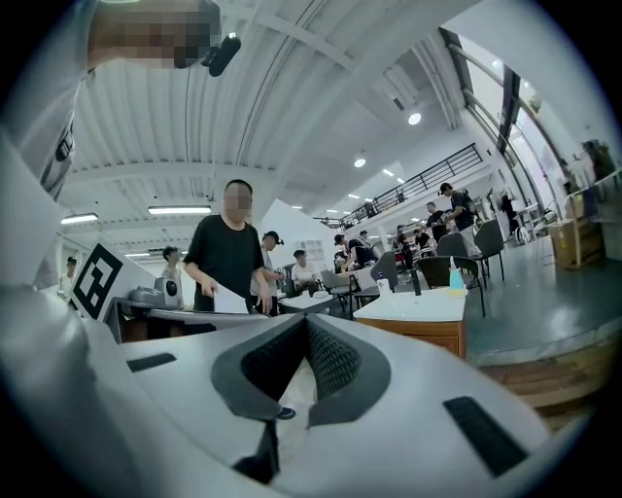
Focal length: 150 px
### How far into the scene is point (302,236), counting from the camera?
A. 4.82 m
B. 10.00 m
A

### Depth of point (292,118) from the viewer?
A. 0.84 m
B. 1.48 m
B

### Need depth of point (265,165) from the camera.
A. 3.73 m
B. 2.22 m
B

